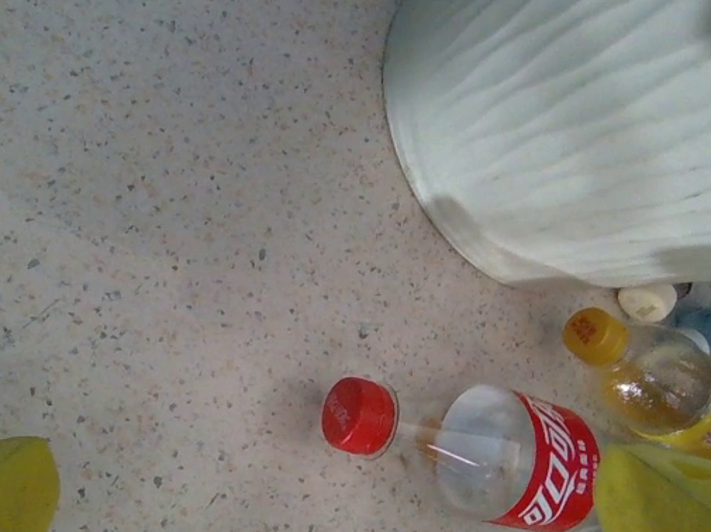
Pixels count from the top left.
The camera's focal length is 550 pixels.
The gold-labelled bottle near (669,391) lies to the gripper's right.
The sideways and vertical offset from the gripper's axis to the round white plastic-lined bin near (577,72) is 9.3 cm to the right and 4.6 cm up.
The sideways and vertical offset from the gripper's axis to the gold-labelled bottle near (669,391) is 19.2 cm to the right and 12.6 cm down.
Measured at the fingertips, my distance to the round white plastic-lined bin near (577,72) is 18.0 cm.
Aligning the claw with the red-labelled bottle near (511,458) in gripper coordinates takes 8.1 cm to the right and 10.8 cm down.
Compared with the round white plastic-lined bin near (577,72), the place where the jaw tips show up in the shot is lower.
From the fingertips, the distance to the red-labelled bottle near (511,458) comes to 17.3 cm.
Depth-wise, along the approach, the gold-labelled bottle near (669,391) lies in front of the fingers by 17.4 cm.
